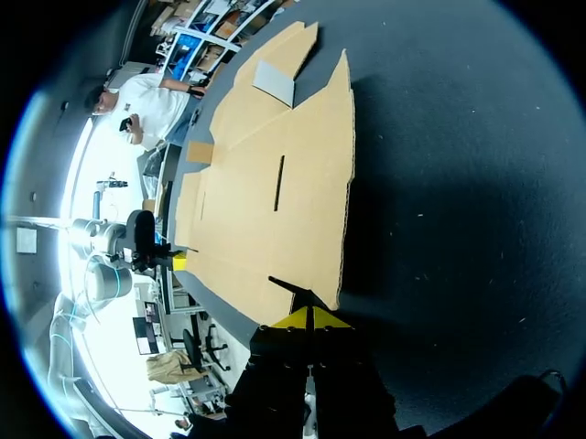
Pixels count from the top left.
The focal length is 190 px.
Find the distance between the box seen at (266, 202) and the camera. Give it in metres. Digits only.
0.143

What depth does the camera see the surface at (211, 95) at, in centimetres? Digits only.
42.0

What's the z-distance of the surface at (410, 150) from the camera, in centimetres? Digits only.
7.7

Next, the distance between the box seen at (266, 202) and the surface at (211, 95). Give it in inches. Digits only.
21.7

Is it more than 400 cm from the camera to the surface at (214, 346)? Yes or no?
no

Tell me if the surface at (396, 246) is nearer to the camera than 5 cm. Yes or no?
no

